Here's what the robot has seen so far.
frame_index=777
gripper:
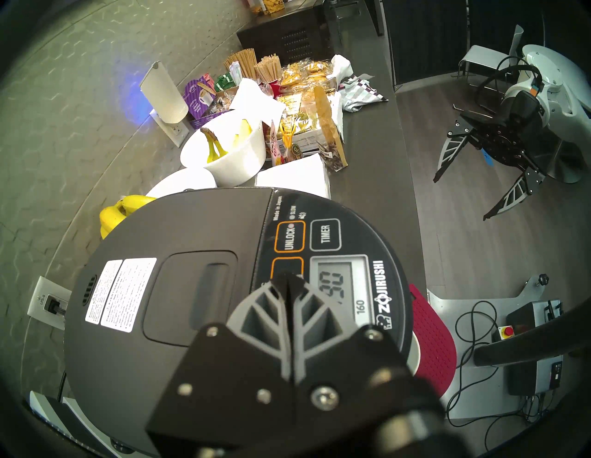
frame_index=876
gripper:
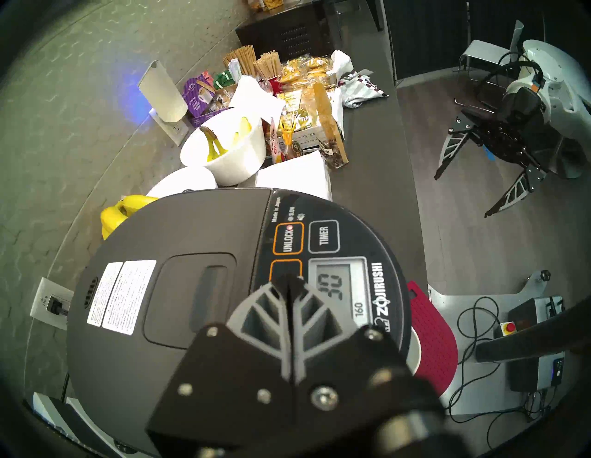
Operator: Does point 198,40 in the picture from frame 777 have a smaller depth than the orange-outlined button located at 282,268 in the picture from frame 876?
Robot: no
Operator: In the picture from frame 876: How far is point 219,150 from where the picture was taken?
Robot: around 18.2 in
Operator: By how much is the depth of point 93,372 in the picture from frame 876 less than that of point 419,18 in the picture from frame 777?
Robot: 58.1 in
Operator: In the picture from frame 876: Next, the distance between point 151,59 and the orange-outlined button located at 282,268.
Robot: around 27.8 in
